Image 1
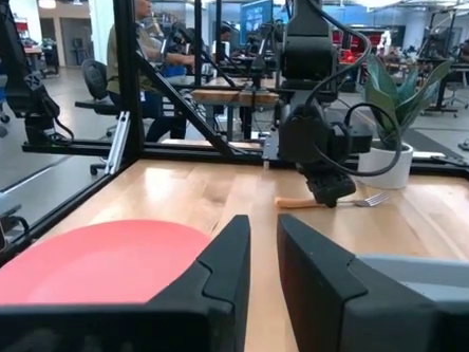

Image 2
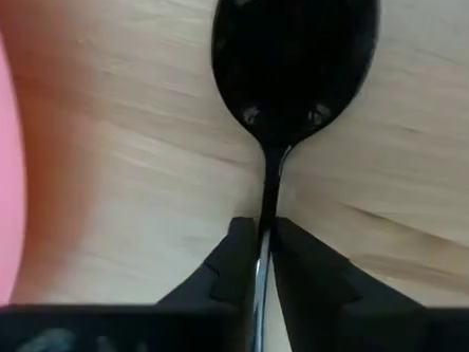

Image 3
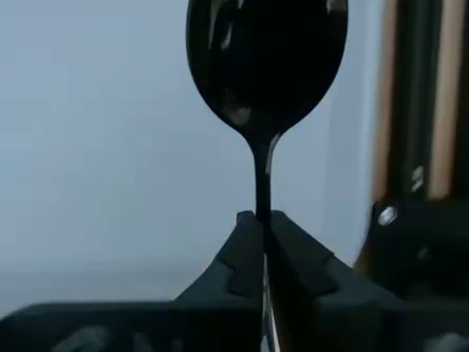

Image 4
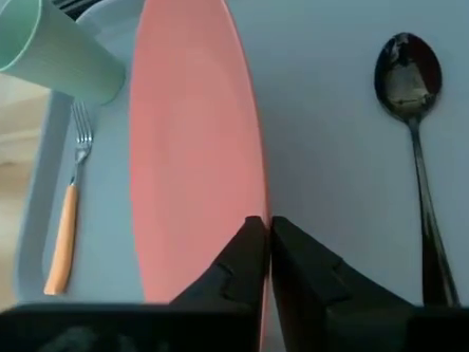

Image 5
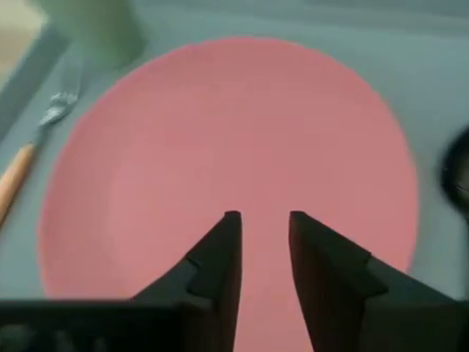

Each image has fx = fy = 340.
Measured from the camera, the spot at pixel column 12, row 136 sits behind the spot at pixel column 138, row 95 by 5.3 cm.
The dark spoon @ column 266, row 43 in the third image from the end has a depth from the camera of 9.3 cm.
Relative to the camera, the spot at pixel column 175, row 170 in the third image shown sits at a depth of 20.4 cm.
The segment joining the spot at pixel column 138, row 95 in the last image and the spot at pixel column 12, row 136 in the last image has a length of 14.2 cm.
